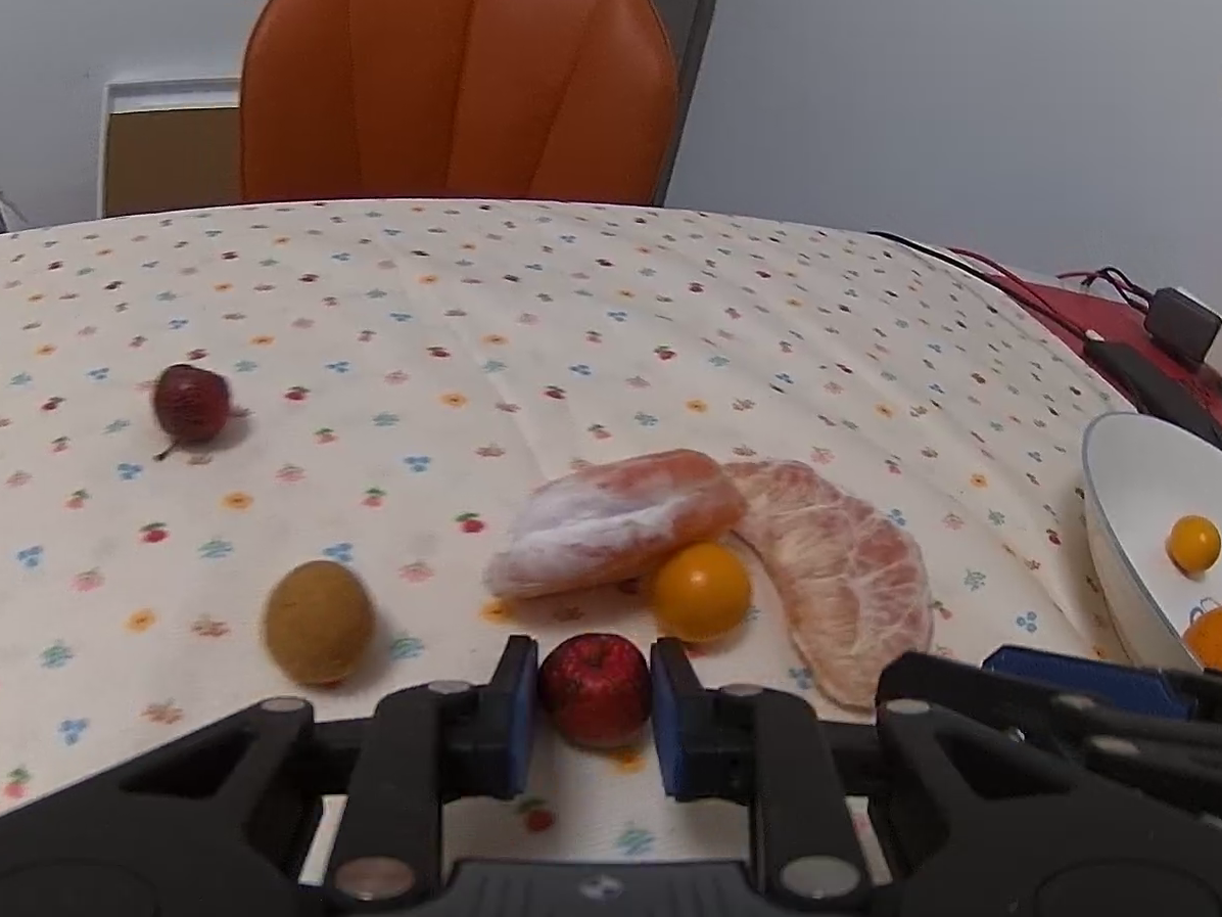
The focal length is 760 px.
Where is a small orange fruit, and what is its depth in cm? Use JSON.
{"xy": [701, 593], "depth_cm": 18.0}
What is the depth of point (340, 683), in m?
0.16
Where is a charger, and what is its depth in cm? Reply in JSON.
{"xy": [1183, 325], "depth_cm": 49.2}
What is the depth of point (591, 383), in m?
0.28
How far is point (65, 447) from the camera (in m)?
0.19
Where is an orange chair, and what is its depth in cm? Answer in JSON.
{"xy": [456, 70], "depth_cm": 78.1}
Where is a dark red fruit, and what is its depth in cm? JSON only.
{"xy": [192, 402], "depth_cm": 19.8}
